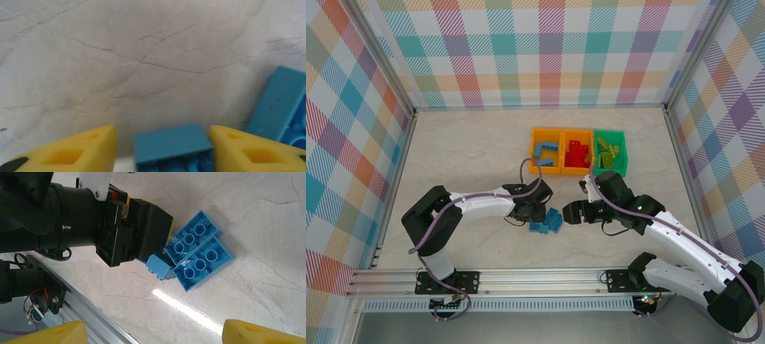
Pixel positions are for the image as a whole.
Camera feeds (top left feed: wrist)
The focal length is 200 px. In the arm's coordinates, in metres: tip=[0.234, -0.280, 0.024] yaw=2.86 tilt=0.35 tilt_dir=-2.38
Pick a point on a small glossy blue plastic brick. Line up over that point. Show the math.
Small glossy blue plastic brick: pixel (173, 154)
Going straight down, the gripper lands at: (162, 136)
Gap right in the image ≈ 0.001 m
Gap up in the image ≈ 0.001 m
Image right, in the arm's axes = (cos(yaw), sin(yaw)) = (cos(2.86), sin(2.86)) = (-0.961, 0.278)
Image up, in the arm's axes = (-sin(yaw), cos(yaw)) = (-0.278, -0.961)
Move = gap right × image right + gap up × image up = 0.001 × (-0.961, 0.278) + 0.001 × (-0.278, -0.961) = (-0.001, -0.001) m
Target = tip + move = (0.234, -0.280) + (-0.001, -0.001) = (0.233, -0.281) m
Length of the move = √((-0.001)² + (-0.001)²) = 0.001 m
Lined up to begin with (within 0.02 m)? 0.001 < 0.02, so yes
